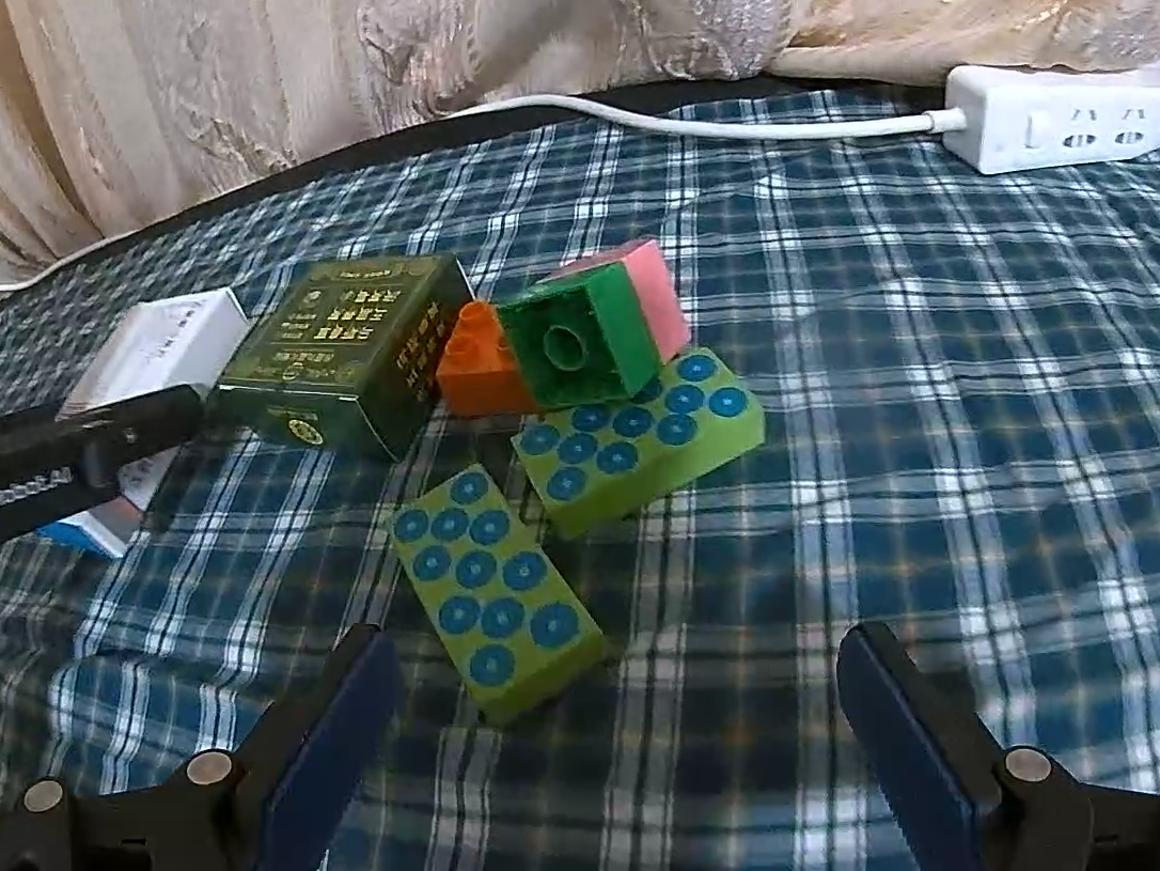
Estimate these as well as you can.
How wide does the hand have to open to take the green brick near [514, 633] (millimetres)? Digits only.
30
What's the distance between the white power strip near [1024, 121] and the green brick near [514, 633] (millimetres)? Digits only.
287
